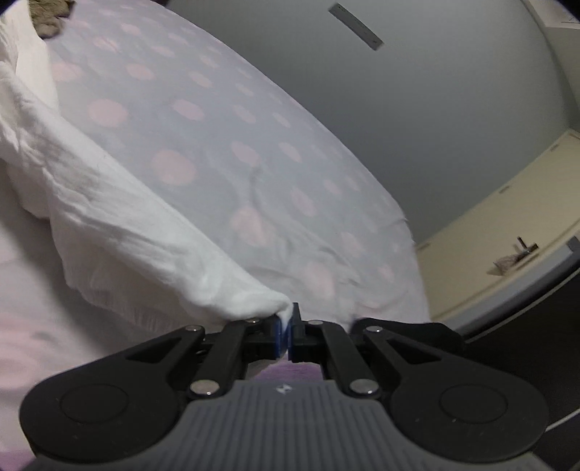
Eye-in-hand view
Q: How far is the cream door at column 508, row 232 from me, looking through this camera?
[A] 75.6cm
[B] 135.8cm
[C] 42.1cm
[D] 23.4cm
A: B
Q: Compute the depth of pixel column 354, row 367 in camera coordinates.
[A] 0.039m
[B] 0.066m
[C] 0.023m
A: B
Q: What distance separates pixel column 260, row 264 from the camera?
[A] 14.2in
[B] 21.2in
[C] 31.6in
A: A
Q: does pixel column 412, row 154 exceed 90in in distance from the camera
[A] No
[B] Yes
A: A
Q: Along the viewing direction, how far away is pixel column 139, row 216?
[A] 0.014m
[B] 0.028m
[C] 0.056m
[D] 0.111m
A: D
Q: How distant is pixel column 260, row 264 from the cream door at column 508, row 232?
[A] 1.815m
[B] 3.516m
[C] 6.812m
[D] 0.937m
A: A
